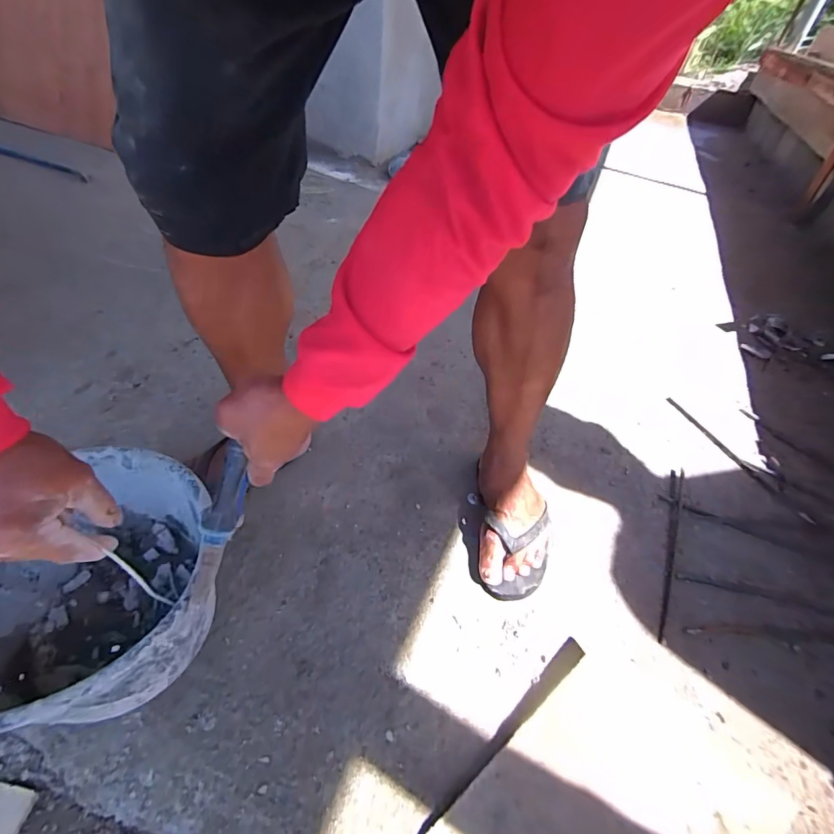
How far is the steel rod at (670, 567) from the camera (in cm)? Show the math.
Opposite edges: (677, 472), (664, 643)
Physical span ≈ 26.0 cm
Apparent span = √((677 − 664)² + (643 − 472)²) = 171 px
Focal length ≈ 440 px
Depth = focal length × physical span ÷ apparent span = 440 × 26.0 ÷ 171 = 66.9 cm
